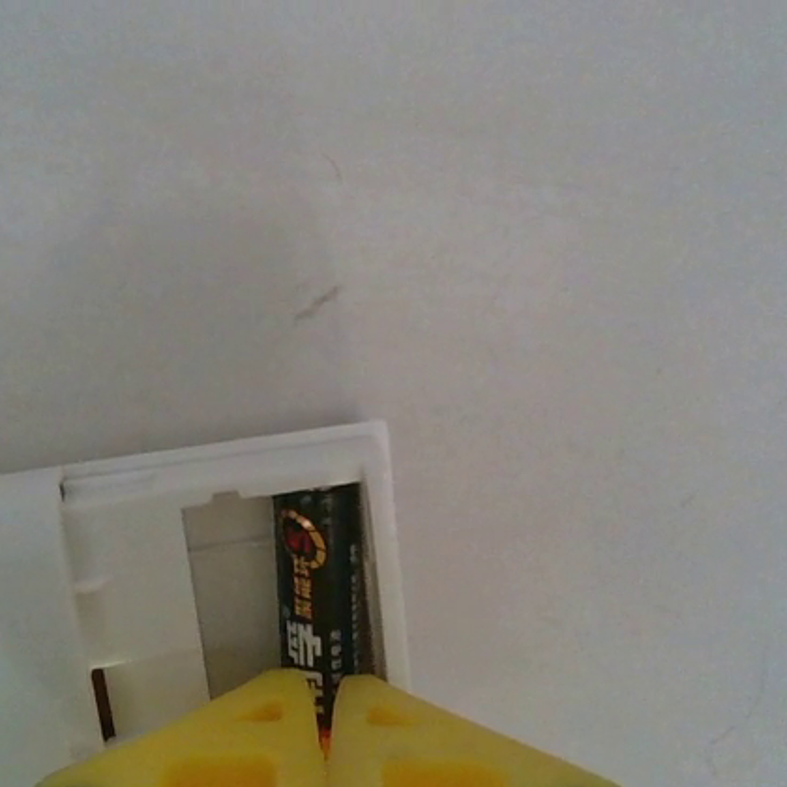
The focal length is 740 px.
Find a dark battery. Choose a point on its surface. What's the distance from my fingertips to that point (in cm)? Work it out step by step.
Where the fingertips would meet: pixel (331, 713), depth ≈ 9.4 cm
Dark battery: pixel (317, 523), depth ≈ 8.5 cm
Forward = object depth - fingertip depth = 8.5 - 9.4 = -0.9 cm
Right of the fingertips ≈ -0.2 cm
Down from the fingertips ≈ -2.5 cm
Distance = √(forward² + right² + down²) = √((-0.9)² + (-0.2)² + (-2.5)²) = 2.7 cm
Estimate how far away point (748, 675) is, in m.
0.118
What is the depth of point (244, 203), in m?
0.090
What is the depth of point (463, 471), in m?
0.102
